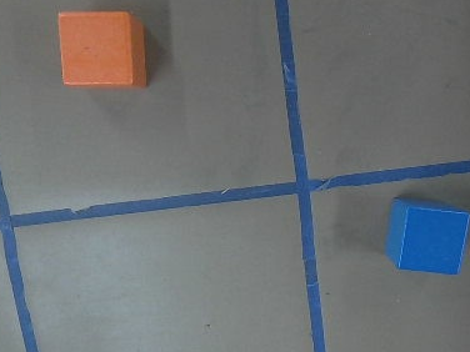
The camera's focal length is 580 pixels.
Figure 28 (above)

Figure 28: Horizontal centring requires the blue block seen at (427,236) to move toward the left.
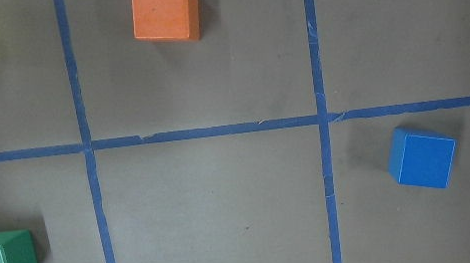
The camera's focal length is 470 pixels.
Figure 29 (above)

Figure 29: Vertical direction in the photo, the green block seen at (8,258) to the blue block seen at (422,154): up.
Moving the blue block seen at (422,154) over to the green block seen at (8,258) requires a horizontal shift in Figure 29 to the left.
